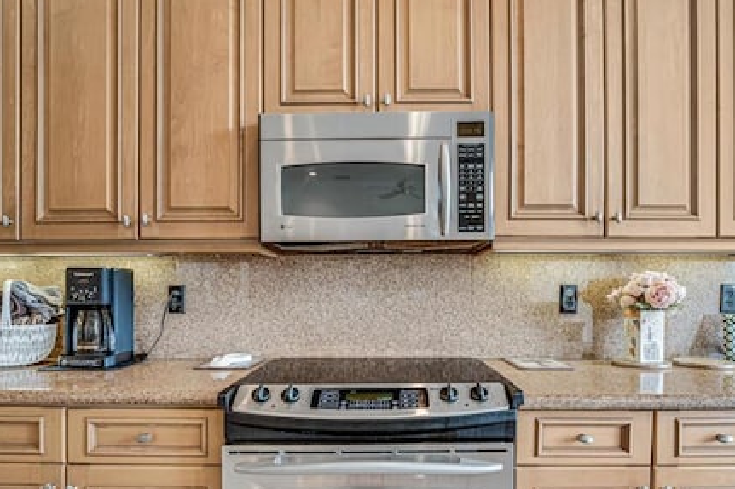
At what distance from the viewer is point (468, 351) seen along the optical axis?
6.93ft

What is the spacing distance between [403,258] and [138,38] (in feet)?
3.80

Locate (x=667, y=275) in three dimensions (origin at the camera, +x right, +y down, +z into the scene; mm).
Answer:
(1054, 111, 1961)

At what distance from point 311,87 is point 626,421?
1368mm

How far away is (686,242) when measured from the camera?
1.83 meters

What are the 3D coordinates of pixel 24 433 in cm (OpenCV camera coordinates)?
(-92, 51, 149)

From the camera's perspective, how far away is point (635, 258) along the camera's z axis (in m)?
2.14

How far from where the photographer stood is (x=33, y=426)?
4.89ft

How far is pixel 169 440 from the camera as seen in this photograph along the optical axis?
148cm

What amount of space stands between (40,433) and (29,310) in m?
0.58

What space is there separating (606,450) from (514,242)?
694 millimetres

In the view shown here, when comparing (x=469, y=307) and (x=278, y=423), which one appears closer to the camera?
(x=278, y=423)

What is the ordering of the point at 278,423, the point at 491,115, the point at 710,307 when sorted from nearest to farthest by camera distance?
the point at 278,423, the point at 491,115, the point at 710,307

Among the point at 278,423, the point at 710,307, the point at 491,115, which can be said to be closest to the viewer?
the point at 278,423

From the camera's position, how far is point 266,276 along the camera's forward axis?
2164mm

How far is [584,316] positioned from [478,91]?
36.8 inches

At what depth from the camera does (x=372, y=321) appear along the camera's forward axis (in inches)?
83.9

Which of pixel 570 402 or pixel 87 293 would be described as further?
pixel 87 293

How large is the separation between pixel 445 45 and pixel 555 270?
2.99 ft

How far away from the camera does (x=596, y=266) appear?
214 centimetres

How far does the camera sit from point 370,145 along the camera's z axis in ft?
5.84

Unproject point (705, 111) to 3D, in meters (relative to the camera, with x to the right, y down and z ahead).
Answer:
(1.08, -0.42, 1.83)

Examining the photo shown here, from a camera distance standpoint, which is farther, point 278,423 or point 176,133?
point 176,133
